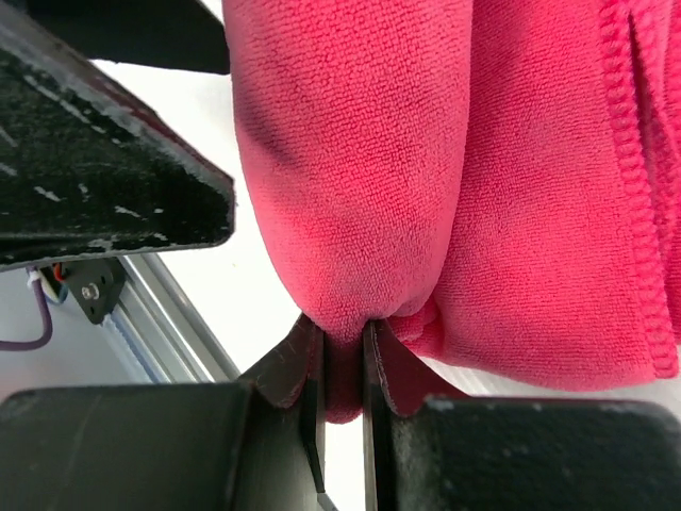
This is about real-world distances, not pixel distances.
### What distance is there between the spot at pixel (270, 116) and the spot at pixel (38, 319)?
45.6 cm

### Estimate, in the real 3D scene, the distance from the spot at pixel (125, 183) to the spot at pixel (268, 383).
4.2 cm

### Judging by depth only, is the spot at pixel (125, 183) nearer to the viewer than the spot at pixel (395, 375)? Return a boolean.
true

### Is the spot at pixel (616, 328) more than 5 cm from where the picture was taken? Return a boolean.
true

